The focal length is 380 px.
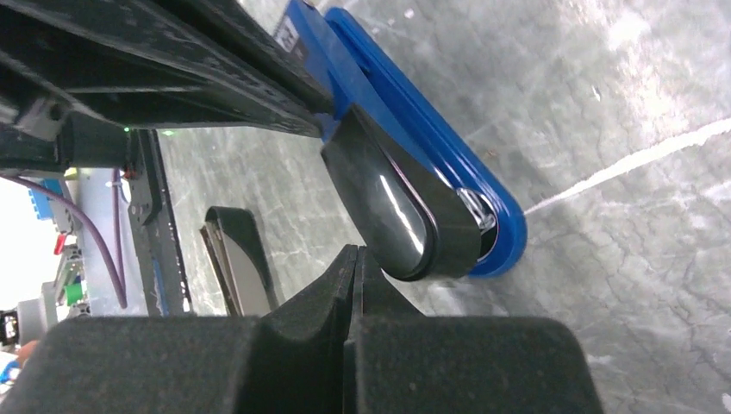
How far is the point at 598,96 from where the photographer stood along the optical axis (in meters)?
0.12

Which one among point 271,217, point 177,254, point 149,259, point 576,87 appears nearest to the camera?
point 576,87

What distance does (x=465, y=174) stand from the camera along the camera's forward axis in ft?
0.45

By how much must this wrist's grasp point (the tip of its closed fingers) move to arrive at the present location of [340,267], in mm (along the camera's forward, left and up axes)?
(-37, 4, 0)

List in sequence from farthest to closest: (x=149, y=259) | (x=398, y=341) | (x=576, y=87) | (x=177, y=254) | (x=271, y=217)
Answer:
(x=149, y=259) → (x=177, y=254) → (x=271, y=217) → (x=576, y=87) → (x=398, y=341)

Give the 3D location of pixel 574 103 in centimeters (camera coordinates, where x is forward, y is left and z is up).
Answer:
(12.3, -6.7, 3.4)

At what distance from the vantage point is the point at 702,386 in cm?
10.4

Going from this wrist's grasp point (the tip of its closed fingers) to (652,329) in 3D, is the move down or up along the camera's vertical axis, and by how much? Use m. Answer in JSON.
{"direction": "down", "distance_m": 0.019}

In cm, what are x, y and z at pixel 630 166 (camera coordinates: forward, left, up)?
(11.3, -7.9, 1.2)

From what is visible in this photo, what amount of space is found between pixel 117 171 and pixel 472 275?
53.5 cm

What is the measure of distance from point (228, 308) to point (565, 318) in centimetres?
20.0

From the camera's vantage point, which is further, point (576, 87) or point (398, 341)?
point (576, 87)

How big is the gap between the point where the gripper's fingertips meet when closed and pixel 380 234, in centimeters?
3.6

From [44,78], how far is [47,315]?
1.05 meters

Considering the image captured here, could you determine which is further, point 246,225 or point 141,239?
point 141,239

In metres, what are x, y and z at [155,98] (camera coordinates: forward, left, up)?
(0.138, 0.080, 0.039)

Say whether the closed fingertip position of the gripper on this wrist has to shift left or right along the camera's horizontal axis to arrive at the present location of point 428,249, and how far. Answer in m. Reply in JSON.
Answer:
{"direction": "right", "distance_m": 0.021}

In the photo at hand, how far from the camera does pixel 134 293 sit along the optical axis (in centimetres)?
48.7

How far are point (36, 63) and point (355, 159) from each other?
9.6 cm

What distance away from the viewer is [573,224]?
0.12 m

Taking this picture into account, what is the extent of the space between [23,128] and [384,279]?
129 mm

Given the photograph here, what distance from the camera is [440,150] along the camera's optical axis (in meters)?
0.14

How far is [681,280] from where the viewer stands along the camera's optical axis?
106 mm

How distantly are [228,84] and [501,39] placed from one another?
0.10m

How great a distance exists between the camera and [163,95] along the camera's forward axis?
13.7 centimetres

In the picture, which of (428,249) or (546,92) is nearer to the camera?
(428,249)

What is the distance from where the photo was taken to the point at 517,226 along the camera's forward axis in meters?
0.13
